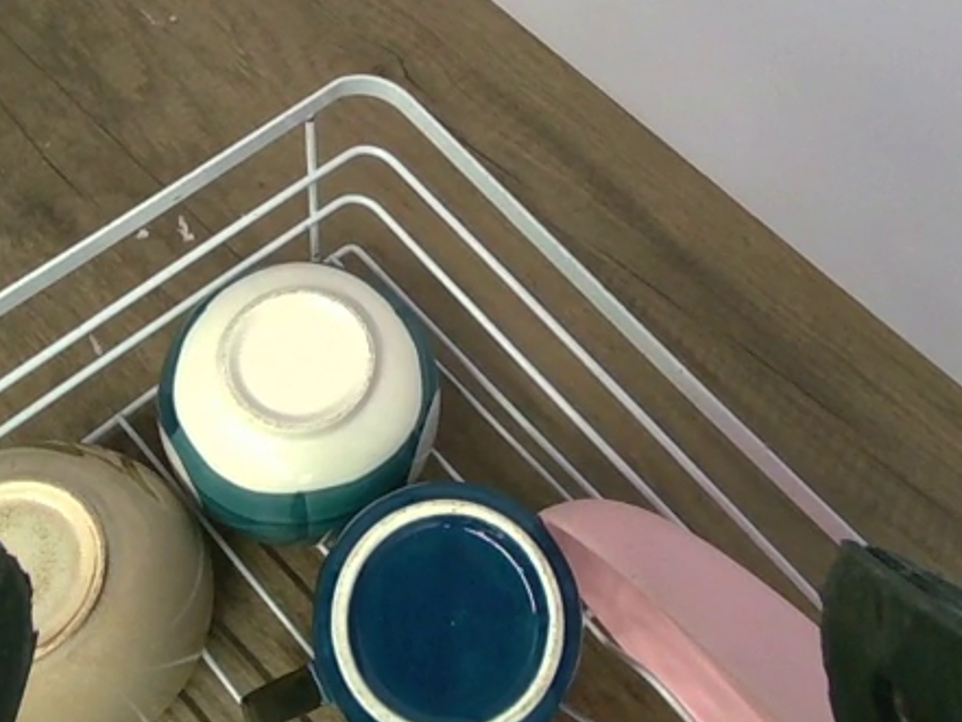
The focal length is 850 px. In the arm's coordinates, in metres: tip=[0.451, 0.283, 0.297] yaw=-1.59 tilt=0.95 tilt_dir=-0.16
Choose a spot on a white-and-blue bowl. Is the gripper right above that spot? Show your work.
White-and-blue bowl: pixel (297, 398)
Spot straight below the gripper: (312, 688)
Error right in the image ≈ -0.011 m
Error up in the image ≈ 0.095 m
Image right, in the arm's axes = (cos(yaw), sin(yaw)) = (cos(-1.59), sin(-1.59)) = (-0.019, -1.000)
Image up, in the arm's axes = (-sin(yaw), cos(yaw)) = (1.000, -0.019)
Move = error right * image right + error up * image up = -0.011 * (-0.019, -1.000) + 0.095 * (1.000, -0.019) = (0.095, 0.009) m
Goal = tip + move = (0.451, 0.283) + (0.095, 0.009) = (0.546, 0.292) m
Length of the move = sqrt(0.095^2 + 0.009^2) = 0.095 m
Lined up (within 0.02 m)? 0.095 >= 0.02, so no
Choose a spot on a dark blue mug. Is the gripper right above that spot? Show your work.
Dark blue mug: pixel (446, 616)
Spot straight below the gripper: (312, 688)
Error right in the image ≈ 0.038 m
Error up in the image ≈ 0.020 m
Image right, in the arm's axes = (cos(yaw), sin(yaw)) = (cos(-1.59), sin(-1.59)) = (-0.019, -1.000)
Image up, in the arm's axes = (-sin(yaw), cos(yaw)) = (1.000, -0.019)
Move = error right * image right + error up * image up = 0.038 * (-0.019, -1.000) + 0.020 * (1.000, -0.019) = (0.019, -0.038) m
Goal = tip + move = (0.451, 0.283) + (0.019, -0.038) = (0.470, 0.245) m
Length of the move = sqrt(0.019^2 + (-0.038)^2) = 0.042 m
Lined up (within 0.02 m)? 0.042 >= 0.02, so no
